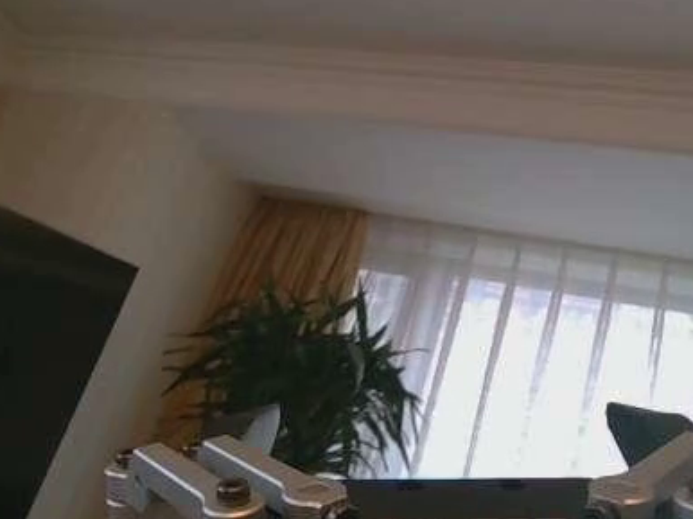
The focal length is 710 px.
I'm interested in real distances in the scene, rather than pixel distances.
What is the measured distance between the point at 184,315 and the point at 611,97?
5.730 feet

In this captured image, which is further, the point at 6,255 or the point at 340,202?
the point at 340,202

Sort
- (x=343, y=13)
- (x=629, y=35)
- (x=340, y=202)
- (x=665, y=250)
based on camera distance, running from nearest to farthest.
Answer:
(x=629, y=35)
(x=343, y=13)
(x=665, y=250)
(x=340, y=202)

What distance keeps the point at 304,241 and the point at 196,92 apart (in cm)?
78.6

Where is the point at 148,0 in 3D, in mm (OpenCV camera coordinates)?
(-641, -842, 2350)

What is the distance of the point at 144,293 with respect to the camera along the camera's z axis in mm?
2575

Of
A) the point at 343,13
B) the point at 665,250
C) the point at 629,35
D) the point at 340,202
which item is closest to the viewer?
the point at 629,35

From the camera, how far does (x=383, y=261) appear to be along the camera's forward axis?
2990 millimetres

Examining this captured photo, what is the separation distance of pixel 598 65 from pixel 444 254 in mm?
1128

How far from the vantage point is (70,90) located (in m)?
2.62

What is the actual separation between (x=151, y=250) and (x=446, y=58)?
1224 millimetres

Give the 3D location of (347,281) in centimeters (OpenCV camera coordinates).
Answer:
(0.7, 8.4, 283.4)

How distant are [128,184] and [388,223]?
1.08 metres

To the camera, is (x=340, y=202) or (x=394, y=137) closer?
(x=394, y=137)

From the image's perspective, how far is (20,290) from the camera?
79.40 inches

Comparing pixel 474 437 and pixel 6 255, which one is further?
pixel 474 437

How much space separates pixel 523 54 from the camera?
2039 millimetres

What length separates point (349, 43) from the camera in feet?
7.37

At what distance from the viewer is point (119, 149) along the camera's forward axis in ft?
8.09

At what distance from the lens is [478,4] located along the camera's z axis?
190.1 cm

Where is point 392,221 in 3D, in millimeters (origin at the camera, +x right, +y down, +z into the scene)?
(198, -162, 3017)

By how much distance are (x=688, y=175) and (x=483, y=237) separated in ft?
3.43

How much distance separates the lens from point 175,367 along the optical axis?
2699 millimetres
